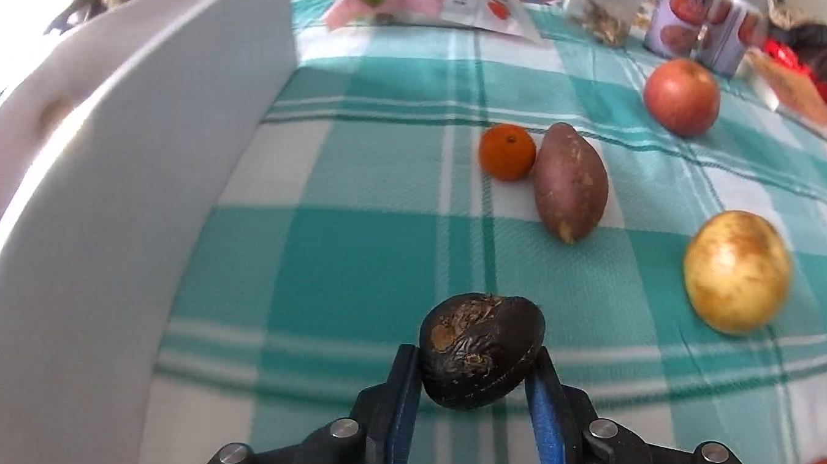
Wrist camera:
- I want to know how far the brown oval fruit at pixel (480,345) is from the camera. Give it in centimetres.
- 10.3 cm
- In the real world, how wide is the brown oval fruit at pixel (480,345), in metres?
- 0.033 m
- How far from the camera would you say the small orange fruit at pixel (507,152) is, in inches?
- 7.8 in
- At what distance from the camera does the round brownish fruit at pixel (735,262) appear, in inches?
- 5.6 in
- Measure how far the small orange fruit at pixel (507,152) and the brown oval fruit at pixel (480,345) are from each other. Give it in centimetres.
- 12.6 cm
